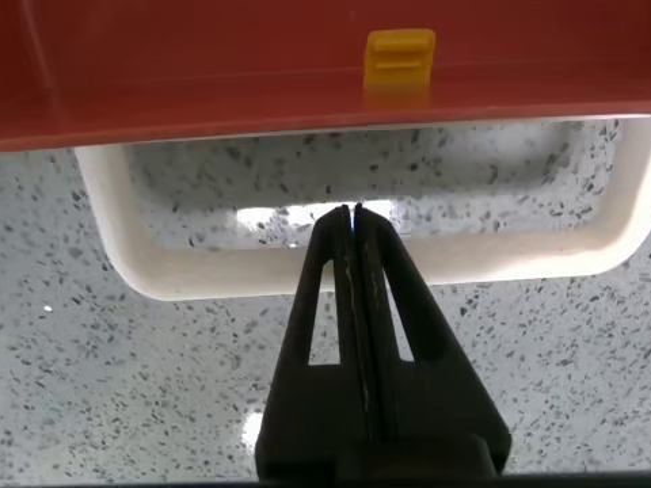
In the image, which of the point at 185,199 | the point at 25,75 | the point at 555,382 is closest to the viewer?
the point at 25,75

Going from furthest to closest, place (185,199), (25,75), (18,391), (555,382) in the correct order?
(555,382), (18,391), (185,199), (25,75)

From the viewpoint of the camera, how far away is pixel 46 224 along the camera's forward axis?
149 millimetres

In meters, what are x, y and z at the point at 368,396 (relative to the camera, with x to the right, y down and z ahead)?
(0.007, 0.027, 0.077)

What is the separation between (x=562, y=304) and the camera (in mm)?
182

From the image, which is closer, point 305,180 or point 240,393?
point 305,180

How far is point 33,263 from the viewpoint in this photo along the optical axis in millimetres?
155

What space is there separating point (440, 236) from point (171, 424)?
14.5 centimetres

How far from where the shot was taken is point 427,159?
0.149m

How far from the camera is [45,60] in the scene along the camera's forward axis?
0.414 feet

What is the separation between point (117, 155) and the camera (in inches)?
5.23

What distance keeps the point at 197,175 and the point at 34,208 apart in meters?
0.057

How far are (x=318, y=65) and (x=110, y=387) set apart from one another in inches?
6.07

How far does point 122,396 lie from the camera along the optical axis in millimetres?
186

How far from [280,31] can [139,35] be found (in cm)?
4.2

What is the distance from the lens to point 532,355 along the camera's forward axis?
193 millimetres

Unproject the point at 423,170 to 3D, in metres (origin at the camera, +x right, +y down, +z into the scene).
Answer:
(0.034, -0.025, 0.151)

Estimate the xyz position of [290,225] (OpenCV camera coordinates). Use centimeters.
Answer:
(-1.2, -0.7, 15.6)

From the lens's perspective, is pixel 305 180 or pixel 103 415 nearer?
pixel 305 180

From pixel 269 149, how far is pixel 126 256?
0.058 metres

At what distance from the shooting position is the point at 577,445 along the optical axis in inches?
8.77

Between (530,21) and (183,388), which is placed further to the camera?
(183,388)

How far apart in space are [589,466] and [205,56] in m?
0.266
